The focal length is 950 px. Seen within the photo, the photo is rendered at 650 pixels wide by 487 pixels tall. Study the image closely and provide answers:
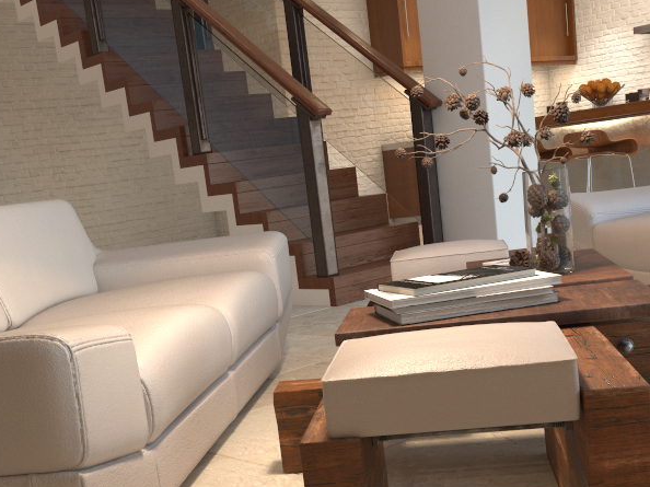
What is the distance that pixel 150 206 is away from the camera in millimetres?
10847

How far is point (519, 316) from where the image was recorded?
2023 mm

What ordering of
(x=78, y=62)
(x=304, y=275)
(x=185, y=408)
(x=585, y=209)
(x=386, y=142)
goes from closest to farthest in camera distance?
1. (x=185, y=408)
2. (x=585, y=209)
3. (x=304, y=275)
4. (x=386, y=142)
5. (x=78, y=62)

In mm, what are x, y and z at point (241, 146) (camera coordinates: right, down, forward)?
(-492, -559, 5714)

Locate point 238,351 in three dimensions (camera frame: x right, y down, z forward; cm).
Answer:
(-26, 32, 283)

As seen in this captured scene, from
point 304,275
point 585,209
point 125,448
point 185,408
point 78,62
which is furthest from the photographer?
point 78,62

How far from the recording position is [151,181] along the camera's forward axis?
10.9 meters

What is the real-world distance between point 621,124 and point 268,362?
4.78m

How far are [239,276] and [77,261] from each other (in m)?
0.73

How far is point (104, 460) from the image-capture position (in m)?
1.76

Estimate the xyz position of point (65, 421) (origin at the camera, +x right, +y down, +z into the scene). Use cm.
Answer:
(-46, 31, 164)

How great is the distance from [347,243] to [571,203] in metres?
2.06

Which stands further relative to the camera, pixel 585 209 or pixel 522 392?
pixel 585 209

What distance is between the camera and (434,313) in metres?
2.08

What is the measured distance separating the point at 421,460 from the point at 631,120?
5.46 meters

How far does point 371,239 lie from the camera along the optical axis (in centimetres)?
577

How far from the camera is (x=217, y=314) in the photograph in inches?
104

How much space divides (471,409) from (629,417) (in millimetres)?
240

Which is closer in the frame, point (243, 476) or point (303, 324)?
point (243, 476)

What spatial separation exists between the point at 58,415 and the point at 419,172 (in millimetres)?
4413

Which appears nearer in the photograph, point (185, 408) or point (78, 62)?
point (185, 408)

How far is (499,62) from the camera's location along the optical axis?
565 cm

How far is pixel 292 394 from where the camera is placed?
233cm
